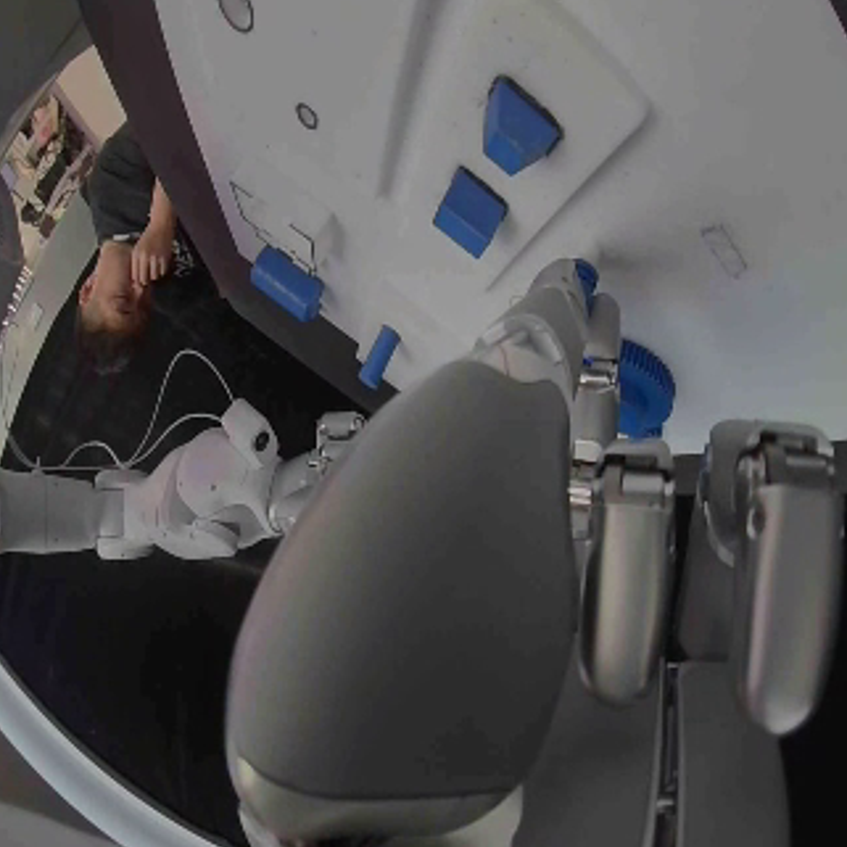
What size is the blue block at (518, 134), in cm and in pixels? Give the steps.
Actual size ~ 1.9 cm
Opposite edges: (488, 104), (540, 156)
Size in the image = sqrt((540 - 488)**2 + (156 - 104)**2) = 74 px
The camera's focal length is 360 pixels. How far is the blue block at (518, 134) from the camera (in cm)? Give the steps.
Depth = focal length * actual size / size in the image = 360 * 1.9 / 74 = 9.2 cm
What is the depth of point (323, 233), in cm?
19.6
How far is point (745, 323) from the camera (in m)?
0.113
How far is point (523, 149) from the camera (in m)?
0.086
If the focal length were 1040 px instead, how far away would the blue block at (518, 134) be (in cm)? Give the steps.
Depth = focal length * actual size / size in the image = 1040 * 1.9 / 74 = 26.7 cm
